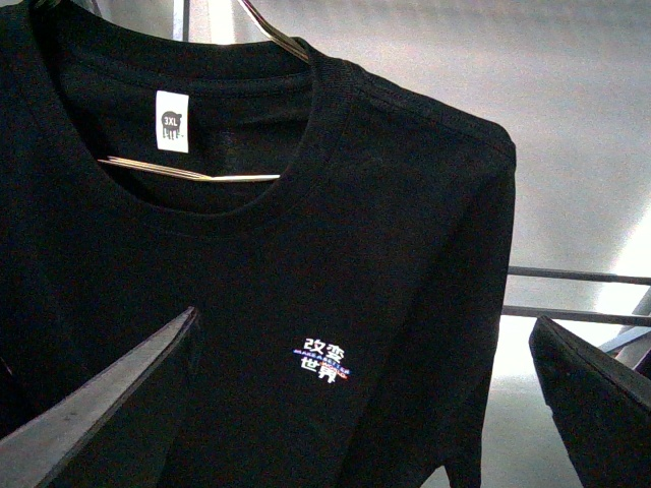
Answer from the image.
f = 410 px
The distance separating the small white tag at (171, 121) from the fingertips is 187 millimeters.
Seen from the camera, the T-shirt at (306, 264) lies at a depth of 267 millimeters.
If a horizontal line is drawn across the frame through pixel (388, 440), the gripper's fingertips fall above it.
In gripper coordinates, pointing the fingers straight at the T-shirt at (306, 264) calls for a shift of 22 millimeters to the left and 75 millimeters down.
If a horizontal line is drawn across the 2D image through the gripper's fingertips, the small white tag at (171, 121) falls above it.
